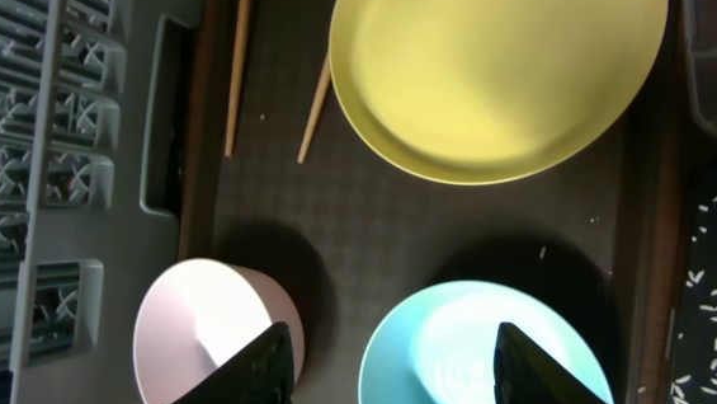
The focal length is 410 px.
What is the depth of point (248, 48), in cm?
31.2
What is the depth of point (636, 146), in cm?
21.4
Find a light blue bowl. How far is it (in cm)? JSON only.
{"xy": [427, 363], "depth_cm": 24.5}
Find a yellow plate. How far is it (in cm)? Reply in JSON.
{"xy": [491, 69], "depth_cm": 24.0}
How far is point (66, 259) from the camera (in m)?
0.258
